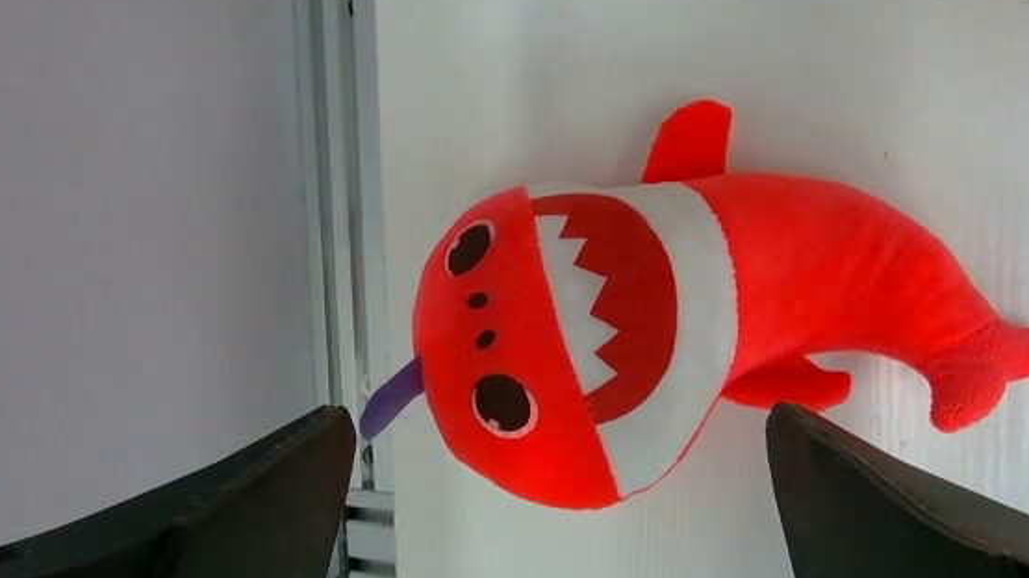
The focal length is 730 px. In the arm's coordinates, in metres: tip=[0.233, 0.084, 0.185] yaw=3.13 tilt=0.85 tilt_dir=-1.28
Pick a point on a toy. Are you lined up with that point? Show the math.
Toy: pixel (586, 319)
Spot straight below the gripper: (646, 373)
Gap right in the image ≈ -0.016 m
Gap up in the image ≈ 0.018 m
Image right, in the arm's axes = (cos(yaw), sin(yaw)) = (cos(3.13), sin(3.13)) = (-1.000, 0.012)
Image up, in the arm's axes = (-sin(yaw), cos(yaw)) = (-0.012, -1.000)
Move = gap right × image right + gap up × image up = -0.016 × (-1.000, 0.012) + 0.018 × (-0.012, -1.000) = (0.016, -0.018) m
New position = tip + move = (0.233, 0.084) + (0.016, -0.018) = (0.249, 0.066) m
Length of the move = √(0.016² + (-0.018)²) = 0.024 m
Lined up (within 0.02 m)? 0.024 ≥ 0.02, so no
